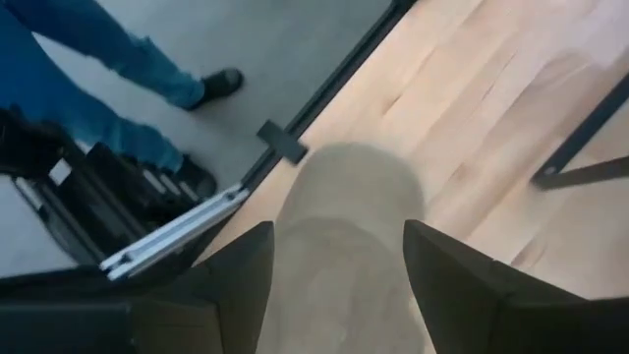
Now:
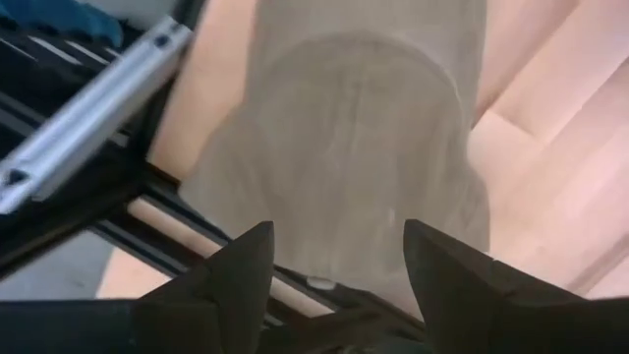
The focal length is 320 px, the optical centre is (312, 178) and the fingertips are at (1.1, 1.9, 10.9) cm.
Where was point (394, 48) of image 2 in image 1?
[360, 232]
